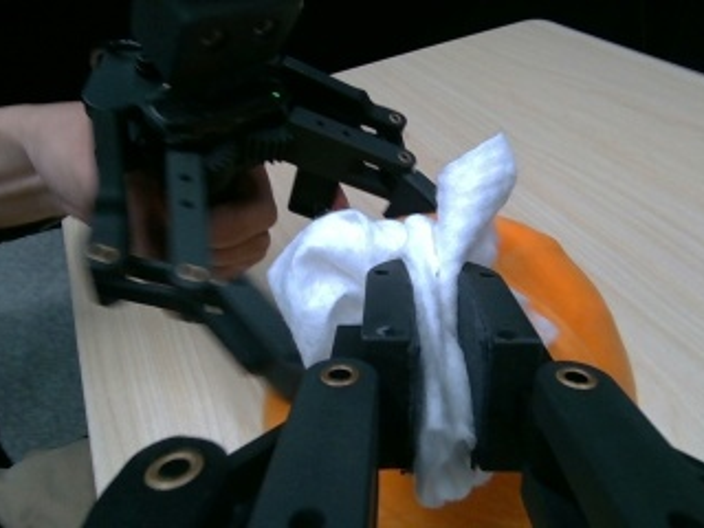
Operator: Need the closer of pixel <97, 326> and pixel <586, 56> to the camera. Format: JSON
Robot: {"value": "pixel <97, 326>"}
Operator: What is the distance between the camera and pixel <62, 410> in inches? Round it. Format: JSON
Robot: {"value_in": 42}
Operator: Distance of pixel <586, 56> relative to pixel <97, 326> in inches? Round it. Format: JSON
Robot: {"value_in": 21}
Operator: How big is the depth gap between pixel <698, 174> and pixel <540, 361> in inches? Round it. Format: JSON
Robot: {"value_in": 11}
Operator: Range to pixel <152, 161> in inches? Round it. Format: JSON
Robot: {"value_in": 6}
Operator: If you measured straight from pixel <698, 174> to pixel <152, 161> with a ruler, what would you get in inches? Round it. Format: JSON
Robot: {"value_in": 15}
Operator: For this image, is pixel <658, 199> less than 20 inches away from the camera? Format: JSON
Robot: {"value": true}
